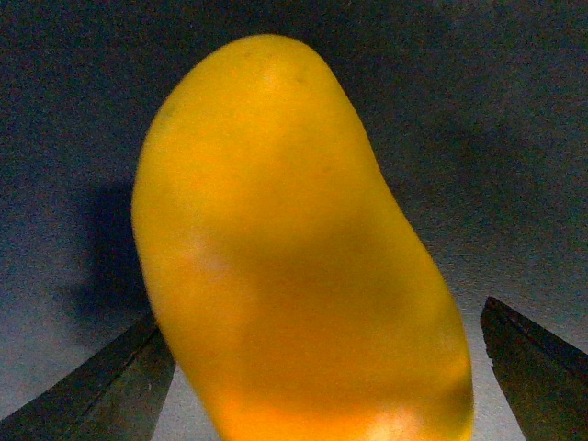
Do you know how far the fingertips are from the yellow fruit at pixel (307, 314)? 32 mm from the fingertips.
